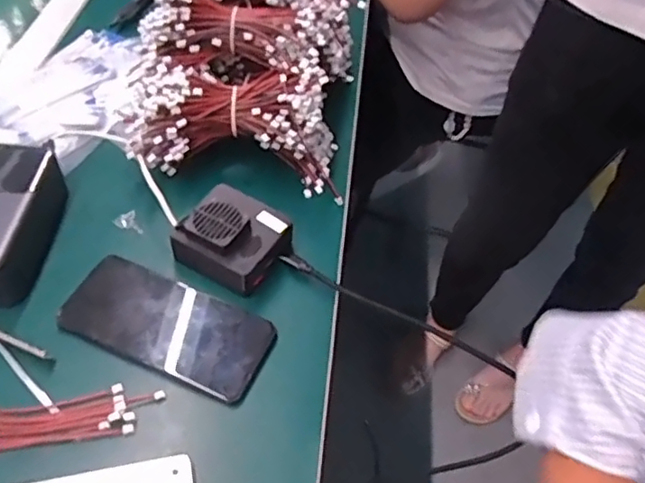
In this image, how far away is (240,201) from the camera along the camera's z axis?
0.491 metres

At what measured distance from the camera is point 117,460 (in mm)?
395

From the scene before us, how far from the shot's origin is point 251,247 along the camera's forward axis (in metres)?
0.474

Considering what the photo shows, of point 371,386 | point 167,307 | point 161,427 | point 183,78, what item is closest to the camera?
point 161,427

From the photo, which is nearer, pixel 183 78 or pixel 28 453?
pixel 28 453

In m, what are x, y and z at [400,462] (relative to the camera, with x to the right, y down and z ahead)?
(0.143, 0.407, 1.092)

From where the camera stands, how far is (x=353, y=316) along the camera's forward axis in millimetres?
1184

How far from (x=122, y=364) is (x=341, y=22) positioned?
0.425 meters

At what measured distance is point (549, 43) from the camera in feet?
2.183

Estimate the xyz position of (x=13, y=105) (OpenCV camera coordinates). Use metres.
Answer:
(-0.298, -0.131, 0.573)

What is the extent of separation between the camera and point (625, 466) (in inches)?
11.78

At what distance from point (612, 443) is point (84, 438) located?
1.064 ft

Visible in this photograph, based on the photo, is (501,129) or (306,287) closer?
(306,287)

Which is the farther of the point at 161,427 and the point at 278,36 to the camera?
the point at 278,36

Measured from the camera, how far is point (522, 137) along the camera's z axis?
786 mm

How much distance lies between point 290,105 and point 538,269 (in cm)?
85.5

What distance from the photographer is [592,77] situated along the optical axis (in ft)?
2.152

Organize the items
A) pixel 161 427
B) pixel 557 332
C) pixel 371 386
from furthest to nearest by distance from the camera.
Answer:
pixel 371 386 → pixel 161 427 → pixel 557 332

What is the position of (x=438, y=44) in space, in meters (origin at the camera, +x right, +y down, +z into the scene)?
(0.178, -0.301, 0.906)

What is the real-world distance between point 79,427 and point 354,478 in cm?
75.2

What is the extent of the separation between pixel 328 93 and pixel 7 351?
0.392 meters

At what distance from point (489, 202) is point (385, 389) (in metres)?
0.447

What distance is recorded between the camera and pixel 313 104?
20.72 inches
